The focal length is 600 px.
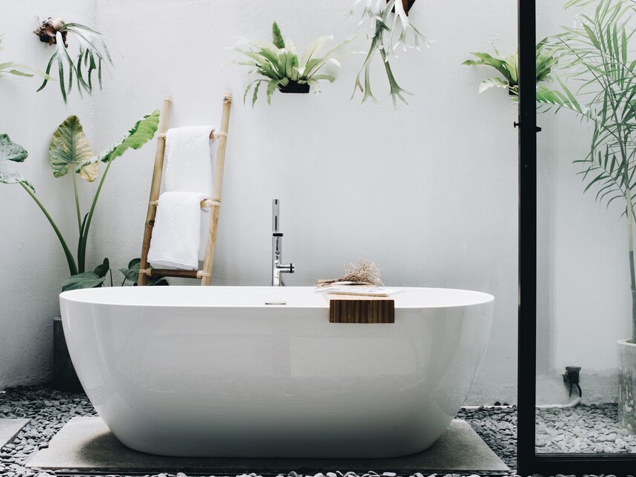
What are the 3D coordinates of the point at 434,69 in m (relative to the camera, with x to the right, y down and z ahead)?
(0.59, -0.85, 3.05)

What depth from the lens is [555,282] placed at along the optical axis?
1.91 m

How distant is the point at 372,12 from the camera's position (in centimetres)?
284

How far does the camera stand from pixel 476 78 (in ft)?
9.97

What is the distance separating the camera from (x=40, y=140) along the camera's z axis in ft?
10.1

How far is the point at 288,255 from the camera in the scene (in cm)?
308

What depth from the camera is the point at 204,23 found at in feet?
10.4

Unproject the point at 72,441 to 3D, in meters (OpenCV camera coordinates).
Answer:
(-0.91, 0.75, 2.22)

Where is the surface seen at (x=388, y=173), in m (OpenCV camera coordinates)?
(0.36, -0.33, 3.07)

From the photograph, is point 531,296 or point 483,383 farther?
point 483,383

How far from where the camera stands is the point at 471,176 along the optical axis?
3031mm

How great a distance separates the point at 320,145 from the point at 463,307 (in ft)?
4.46

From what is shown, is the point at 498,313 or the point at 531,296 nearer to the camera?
the point at 531,296

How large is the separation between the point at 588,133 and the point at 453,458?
46.4 inches

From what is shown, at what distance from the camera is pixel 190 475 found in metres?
1.92

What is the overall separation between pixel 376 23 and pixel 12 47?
5.92 feet

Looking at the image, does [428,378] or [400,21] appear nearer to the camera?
[428,378]

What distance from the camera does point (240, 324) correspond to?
1948 mm

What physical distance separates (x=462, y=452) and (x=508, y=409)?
0.77 metres

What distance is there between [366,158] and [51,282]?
1.76 metres

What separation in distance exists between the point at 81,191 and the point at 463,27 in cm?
216
